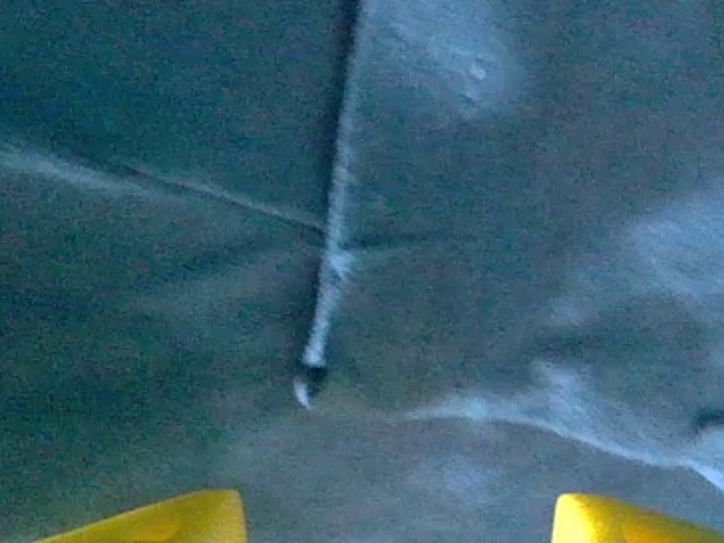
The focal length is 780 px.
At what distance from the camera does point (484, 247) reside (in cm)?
10.4

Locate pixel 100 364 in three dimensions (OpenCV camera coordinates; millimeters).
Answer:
(-31, 11, 93)

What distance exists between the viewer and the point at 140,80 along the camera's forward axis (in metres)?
0.08

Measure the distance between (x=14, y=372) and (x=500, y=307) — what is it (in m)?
0.06

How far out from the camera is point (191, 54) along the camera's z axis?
7.9cm

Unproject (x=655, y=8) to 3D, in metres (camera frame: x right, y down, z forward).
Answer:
(0.038, -0.034, 0.099)

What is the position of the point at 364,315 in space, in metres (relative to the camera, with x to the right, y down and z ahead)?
(0.000, 0.006, 0.101)

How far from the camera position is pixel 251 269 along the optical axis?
9.4 centimetres

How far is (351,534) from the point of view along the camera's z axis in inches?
4.75

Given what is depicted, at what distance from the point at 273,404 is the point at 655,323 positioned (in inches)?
2.36

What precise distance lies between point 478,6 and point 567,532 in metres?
0.06

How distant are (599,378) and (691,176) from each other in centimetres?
3.3

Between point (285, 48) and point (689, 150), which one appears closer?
point (285, 48)

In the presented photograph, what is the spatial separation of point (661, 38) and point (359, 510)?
8.1cm

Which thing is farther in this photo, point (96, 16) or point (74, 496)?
point (74, 496)

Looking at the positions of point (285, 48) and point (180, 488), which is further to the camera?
point (180, 488)

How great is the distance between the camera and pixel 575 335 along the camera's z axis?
115 millimetres

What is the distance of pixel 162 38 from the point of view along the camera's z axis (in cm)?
7.7

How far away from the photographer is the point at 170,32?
0.254 feet

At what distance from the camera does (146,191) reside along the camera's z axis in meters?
0.08

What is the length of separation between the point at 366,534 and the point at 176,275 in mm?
56
